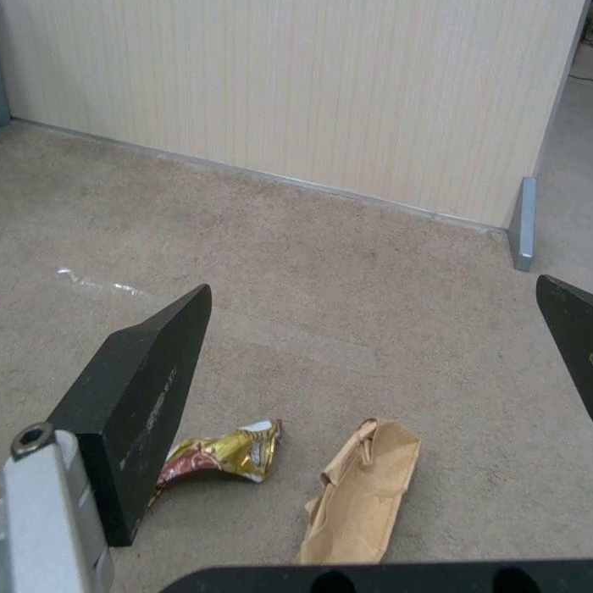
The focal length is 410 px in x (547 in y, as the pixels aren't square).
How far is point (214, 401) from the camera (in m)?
0.545
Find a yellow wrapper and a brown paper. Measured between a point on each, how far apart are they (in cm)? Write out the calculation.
Yellow wrapper: pixel (242, 451), depth ~ 44.8 cm
Brown paper: pixel (349, 528), depth ~ 42.1 cm
Offset in the image plane ~ 12.7 cm
Depth offset = 44.8 - 42.1 = 2.7 cm
Total distance = sqrt(offset in the image plane**2 + depth offset**2) = sqrt(12.7**2 + 2.7**2) = 13.0 cm
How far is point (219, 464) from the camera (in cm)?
42.7
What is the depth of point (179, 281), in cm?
70.2
